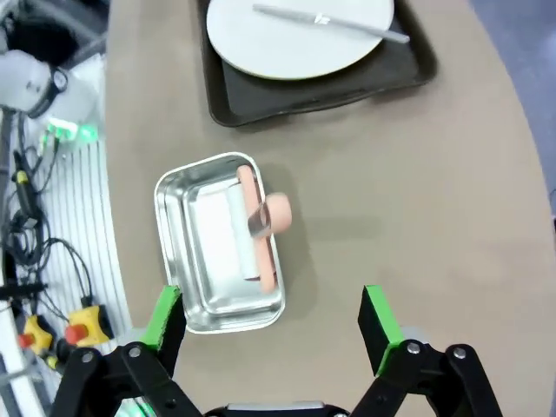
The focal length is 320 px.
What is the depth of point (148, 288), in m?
0.399
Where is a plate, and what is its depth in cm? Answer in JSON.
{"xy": [267, 47], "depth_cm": 36.7}
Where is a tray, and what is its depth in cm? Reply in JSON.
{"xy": [200, 206], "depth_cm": 38.9}
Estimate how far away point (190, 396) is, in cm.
38.0
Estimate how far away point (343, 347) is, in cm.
34.3
